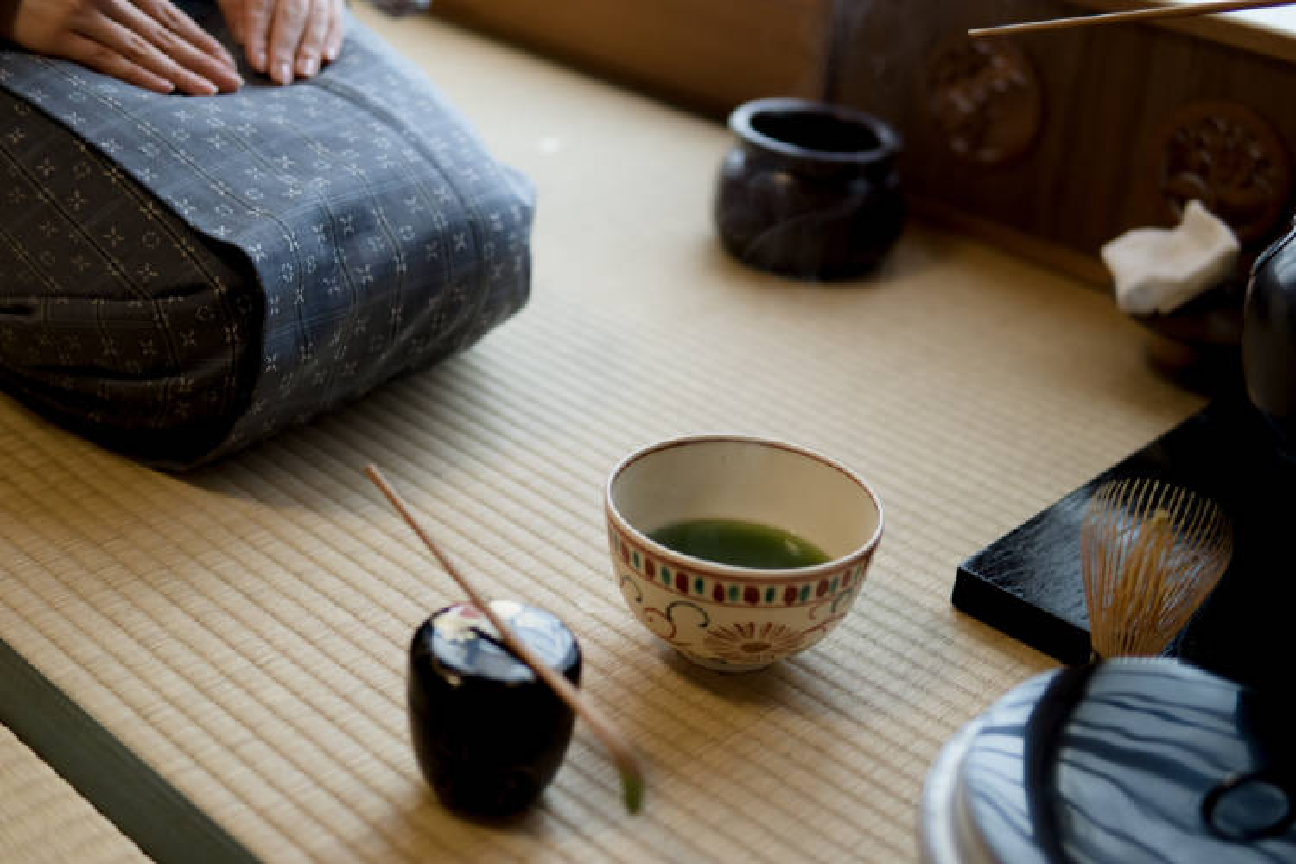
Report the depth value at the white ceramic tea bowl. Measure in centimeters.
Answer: Roughly 96 centimeters
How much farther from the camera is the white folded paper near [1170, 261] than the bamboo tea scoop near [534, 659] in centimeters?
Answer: Roughly 44 centimeters
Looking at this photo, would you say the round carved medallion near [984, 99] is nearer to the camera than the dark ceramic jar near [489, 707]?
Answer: No
